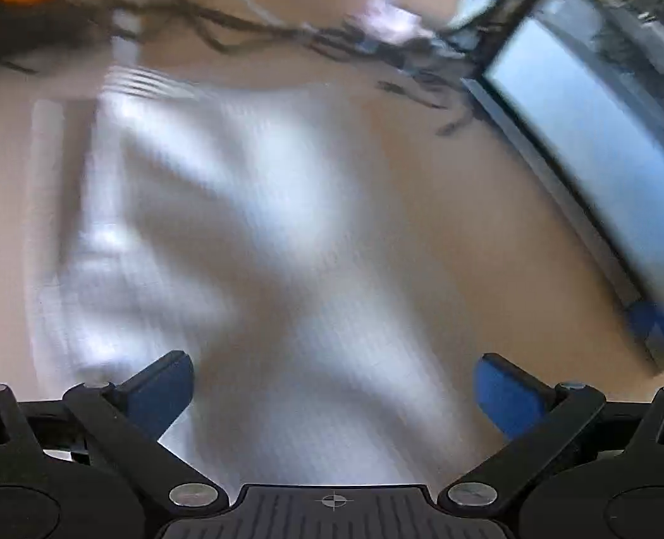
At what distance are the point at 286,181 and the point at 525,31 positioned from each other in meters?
0.326

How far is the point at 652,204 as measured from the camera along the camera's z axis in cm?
32.8

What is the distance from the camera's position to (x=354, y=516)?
0.058m

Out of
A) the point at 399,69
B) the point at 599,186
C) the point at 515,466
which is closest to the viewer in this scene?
the point at 515,466

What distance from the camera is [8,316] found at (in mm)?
170

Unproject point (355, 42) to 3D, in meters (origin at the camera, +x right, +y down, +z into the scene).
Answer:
(0.022, -0.212, 0.405)

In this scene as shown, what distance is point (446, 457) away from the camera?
0.585ft

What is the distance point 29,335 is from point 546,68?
453 mm

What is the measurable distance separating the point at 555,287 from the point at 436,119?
0.610 feet

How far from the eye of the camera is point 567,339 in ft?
1.032

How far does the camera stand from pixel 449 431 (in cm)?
18.8

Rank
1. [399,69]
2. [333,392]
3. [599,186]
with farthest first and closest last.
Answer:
[399,69] → [599,186] → [333,392]

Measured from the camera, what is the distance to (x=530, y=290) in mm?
328

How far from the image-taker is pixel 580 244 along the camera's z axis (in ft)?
1.303

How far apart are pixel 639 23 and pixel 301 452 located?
0.455 meters

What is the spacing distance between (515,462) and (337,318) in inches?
5.49

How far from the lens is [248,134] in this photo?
0.762ft

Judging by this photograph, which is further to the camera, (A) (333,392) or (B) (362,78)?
(B) (362,78)

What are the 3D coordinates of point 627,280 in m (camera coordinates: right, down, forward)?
(0.256, 0.013, 0.354)

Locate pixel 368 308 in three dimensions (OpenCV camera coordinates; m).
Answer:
(0.016, 0.018, 0.213)

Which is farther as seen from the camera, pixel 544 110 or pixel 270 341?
pixel 544 110

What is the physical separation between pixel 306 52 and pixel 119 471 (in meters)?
0.379
